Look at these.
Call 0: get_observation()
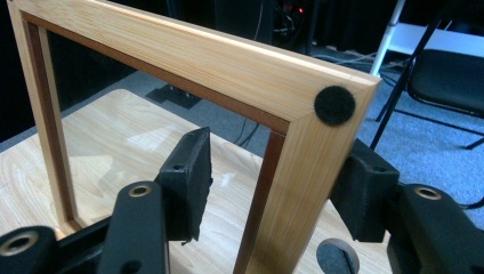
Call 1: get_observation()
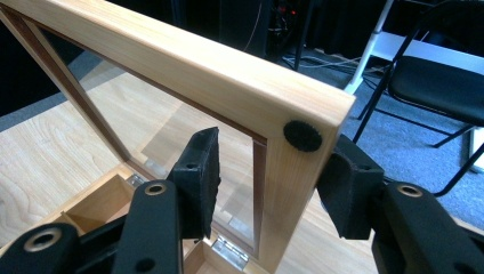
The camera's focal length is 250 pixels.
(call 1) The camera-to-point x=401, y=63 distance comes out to 1.057 m.
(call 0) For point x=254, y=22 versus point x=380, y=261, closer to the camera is point x=380, y=261.
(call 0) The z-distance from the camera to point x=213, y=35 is 0.073 m.
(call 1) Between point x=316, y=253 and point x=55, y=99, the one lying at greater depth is point x=55, y=99.
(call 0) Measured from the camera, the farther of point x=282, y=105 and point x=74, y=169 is point x=74, y=169.
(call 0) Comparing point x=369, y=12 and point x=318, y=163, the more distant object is point x=369, y=12.
